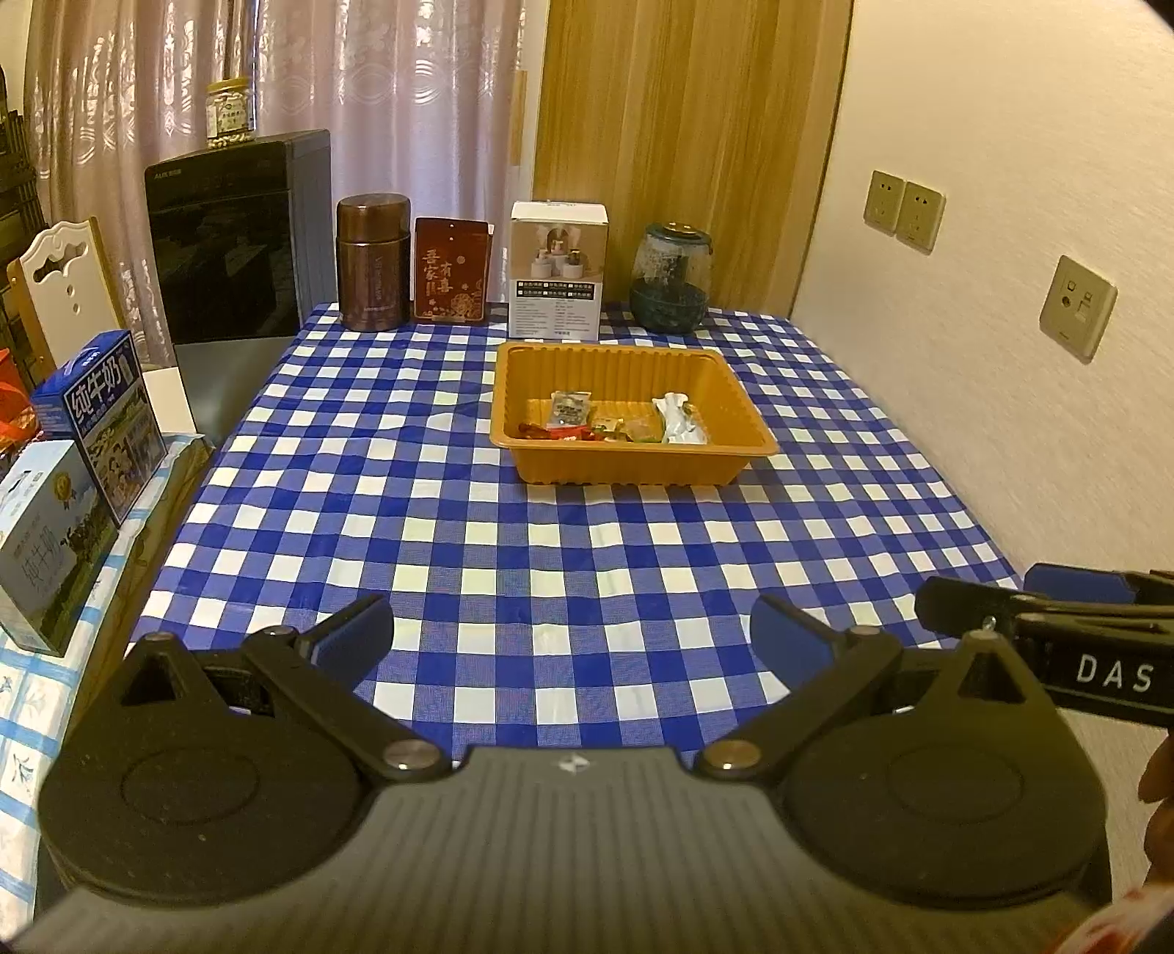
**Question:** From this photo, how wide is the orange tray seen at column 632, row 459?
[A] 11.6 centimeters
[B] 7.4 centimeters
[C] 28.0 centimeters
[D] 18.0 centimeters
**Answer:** C

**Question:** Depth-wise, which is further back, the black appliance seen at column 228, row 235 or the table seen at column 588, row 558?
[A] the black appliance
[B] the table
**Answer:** A

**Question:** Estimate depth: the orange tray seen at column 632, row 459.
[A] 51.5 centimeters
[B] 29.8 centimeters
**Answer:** A

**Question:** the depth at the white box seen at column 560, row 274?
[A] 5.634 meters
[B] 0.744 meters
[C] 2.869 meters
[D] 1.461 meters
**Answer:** B

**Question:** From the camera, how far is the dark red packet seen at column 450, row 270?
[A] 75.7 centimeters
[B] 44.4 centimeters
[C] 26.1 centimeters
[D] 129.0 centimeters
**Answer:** A

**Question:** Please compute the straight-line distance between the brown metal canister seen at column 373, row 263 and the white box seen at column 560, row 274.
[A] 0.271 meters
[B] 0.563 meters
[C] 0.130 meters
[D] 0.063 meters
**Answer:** A

